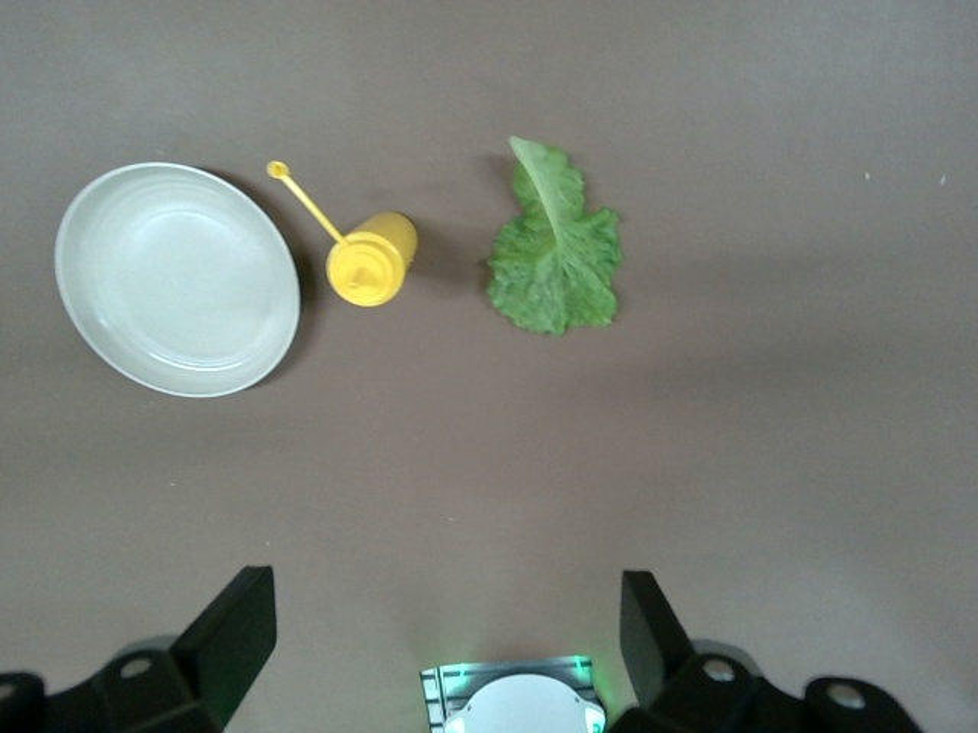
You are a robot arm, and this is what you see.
(1) Left or right in the image: which way should the yellow squeeze bottle be moved to line up with the gripper?
Solution: right
(2) Keeping the leaf where it is, which way must the yellow squeeze bottle be moved to reach it, right or left?
Solution: right
(3) Should the gripper move down or up in the image to line up with the yellow squeeze bottle?
Solution: up
